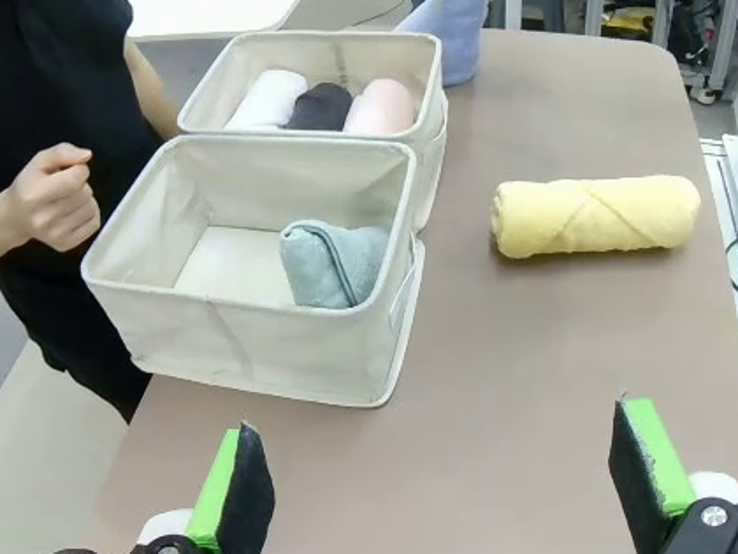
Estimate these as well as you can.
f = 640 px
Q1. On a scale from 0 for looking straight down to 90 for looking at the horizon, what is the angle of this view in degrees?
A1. approx. 41 degrees

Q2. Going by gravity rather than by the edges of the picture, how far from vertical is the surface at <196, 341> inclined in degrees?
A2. approx. 0 degrees

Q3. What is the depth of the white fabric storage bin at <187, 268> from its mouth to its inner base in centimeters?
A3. approx. 13.5 cm

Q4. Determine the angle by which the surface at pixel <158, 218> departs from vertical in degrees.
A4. approx. 6 degrees

